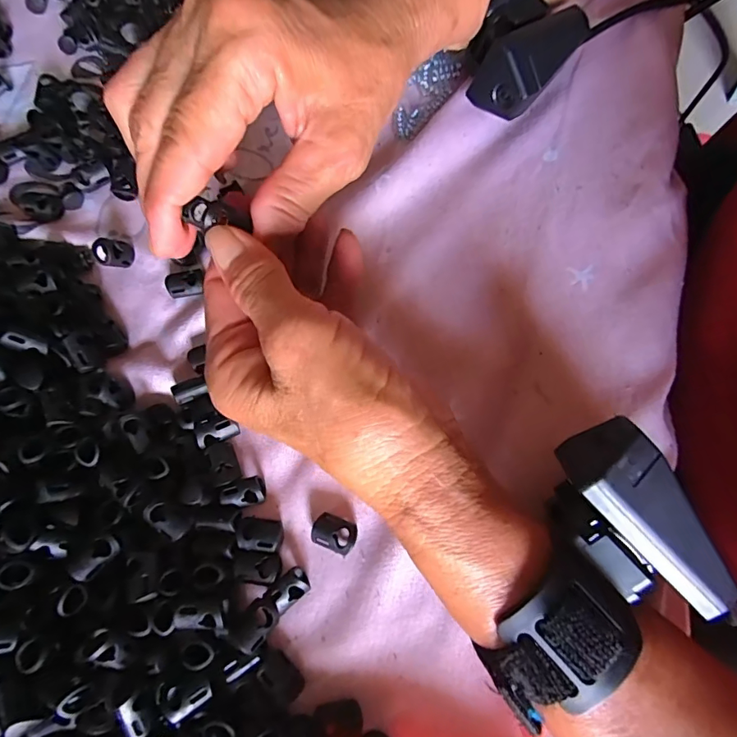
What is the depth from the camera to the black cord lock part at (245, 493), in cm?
21.8
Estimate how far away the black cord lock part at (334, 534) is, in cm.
21.4
